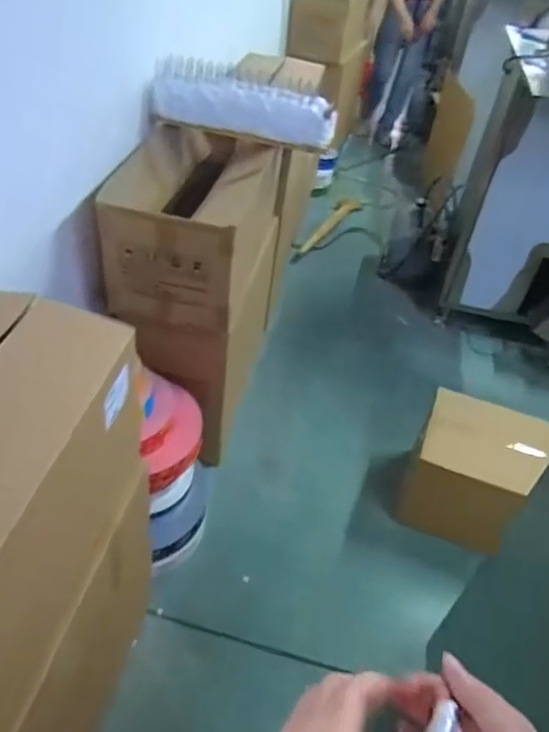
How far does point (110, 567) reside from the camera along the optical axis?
0.95 meters

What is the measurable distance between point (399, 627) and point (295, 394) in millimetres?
814

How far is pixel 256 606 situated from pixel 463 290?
149.4cm

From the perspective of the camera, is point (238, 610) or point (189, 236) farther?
point (238, 610)

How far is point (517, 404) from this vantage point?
2236mm

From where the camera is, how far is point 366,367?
2032 mm

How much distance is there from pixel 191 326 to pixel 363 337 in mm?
980

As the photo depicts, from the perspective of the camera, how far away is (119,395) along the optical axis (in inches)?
33.58

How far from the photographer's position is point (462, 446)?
151.7 cm

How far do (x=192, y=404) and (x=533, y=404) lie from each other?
151.2 cm

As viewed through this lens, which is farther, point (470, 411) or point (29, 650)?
point (470, 411)

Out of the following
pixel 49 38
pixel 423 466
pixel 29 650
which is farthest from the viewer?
pixel 423 466

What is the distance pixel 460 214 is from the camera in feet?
7.07

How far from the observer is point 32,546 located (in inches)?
29.19

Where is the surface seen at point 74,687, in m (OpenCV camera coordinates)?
(-0.316, 0.506, 0.865)

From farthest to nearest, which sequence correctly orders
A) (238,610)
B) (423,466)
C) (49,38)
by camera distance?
(423,466), (238,610), (49,38)

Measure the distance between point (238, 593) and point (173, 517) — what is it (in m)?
0.28

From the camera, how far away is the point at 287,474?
1.72 m

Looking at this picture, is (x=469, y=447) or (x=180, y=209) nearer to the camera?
(x=469, y=447)

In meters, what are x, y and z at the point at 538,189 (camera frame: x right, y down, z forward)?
(0.966, -0.646, 2.006)

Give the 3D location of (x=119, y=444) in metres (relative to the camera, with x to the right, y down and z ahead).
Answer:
(-0.252, 0.127, 0.893)

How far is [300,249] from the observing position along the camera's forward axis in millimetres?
2709

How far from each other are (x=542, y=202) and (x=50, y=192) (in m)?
1.68
